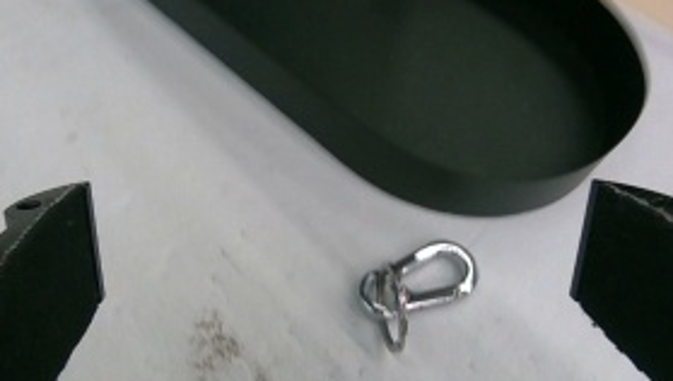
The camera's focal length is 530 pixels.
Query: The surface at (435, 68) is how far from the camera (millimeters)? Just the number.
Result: 267
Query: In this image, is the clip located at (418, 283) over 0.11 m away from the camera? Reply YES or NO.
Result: YES.
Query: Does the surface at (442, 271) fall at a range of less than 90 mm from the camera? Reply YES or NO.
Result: NO.
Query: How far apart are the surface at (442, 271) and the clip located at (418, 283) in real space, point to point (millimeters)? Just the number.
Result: 11
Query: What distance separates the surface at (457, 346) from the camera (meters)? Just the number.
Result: 0.194
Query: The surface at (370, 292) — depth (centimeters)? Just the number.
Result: 19.3
